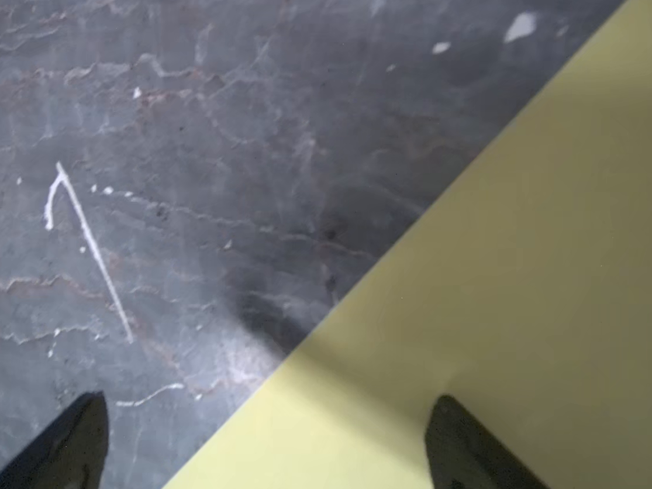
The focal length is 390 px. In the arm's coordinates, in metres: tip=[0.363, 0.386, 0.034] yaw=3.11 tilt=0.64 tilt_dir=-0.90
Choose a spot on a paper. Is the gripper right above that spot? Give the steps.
Paper: pixel (582, 291)
Spot straight below the gripper: (296, 376)
Error right in the image ≈ 0.066 m
Error up in the image ≈ 0.029 m
Image right, in the arm's axes = (cos(yaw), sin(yaw)) = (cos(3.11), sin(3.11)) = (-1.000, 0.032)
Image up, in the arm's axes = (-sin(yaw), cos(yaw)) = (-0.032, -1.000)
Move = error right * image right + error up * image up = 0.066 * (-1.000, 0.032) + 0.029 * (-0.032, -1.000) = (-0.067, -0.027) m
New position = tip + move = (0.363, 0.386) + (-0.067, -0.027) = (0.296, 0.359) m
Length of the move = sqrt((-0.067)^2 + (-0.027)^2) = 0.072 m
Lined up (within 0.02 m)? 0.072 >= 0.02, so no
